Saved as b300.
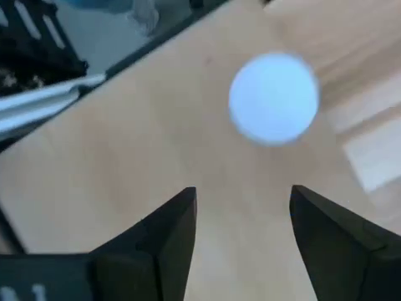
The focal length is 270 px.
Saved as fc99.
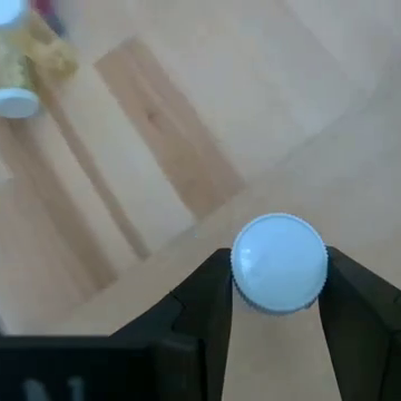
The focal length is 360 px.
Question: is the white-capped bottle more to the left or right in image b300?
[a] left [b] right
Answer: [b]

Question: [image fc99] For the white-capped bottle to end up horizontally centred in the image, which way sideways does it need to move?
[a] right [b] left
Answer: [b]

